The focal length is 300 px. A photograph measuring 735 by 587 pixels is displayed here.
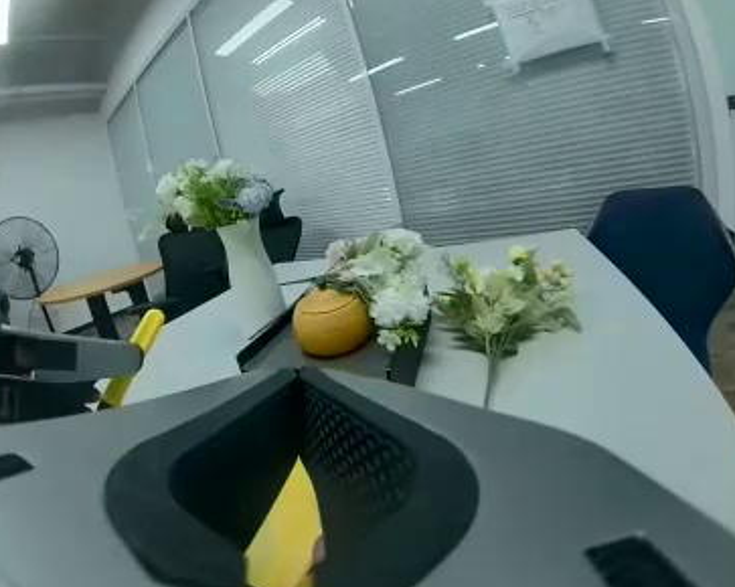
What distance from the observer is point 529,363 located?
387 millimetres

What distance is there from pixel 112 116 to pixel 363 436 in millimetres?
4087

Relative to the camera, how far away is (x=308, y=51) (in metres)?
1.074

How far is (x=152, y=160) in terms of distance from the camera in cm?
210.3

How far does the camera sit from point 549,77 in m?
0.789

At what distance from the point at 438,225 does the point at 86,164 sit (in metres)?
3.890

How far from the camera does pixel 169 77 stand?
5.175 feet

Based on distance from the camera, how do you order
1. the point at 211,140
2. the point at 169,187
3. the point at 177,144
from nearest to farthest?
the point at 169,187
the point at 211,140
the point at 177,144

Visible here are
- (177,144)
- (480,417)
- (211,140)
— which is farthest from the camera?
(177,144)

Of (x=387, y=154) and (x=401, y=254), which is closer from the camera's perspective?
(x=401, y=254)

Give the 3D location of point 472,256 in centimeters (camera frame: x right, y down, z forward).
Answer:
(26.5, -8.7, 77.0)

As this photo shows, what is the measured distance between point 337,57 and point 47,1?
3.201 metres

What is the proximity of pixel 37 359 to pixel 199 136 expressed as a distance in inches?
82.73

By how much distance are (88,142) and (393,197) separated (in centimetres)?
380.1

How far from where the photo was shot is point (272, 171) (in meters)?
1.465

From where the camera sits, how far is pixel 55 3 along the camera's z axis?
1.044 m

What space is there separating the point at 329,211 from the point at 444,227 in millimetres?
541

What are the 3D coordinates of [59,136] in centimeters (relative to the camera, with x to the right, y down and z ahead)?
(-350.3, -163.8, 207.0)

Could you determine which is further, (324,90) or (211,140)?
(211,140)

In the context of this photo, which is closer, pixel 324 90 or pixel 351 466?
pixel 351 466

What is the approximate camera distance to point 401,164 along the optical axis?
3.762 feet

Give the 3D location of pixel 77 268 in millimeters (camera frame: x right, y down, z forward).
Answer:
(-3182, -106, 2486)

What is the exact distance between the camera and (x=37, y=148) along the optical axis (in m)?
1.898
